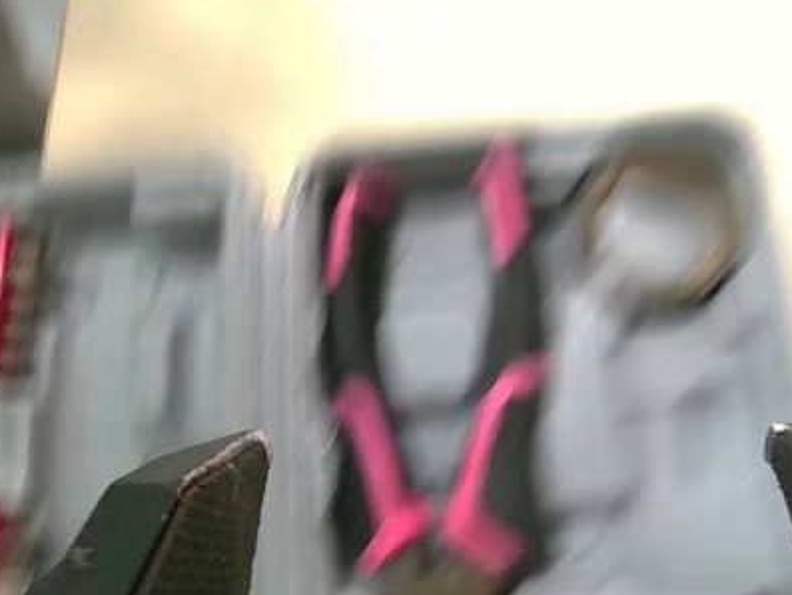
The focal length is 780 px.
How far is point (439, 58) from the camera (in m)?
0.229
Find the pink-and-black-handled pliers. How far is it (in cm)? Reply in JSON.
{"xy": [445, 560], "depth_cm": 17.7}
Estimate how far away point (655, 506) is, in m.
0.181
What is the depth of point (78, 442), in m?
0.201
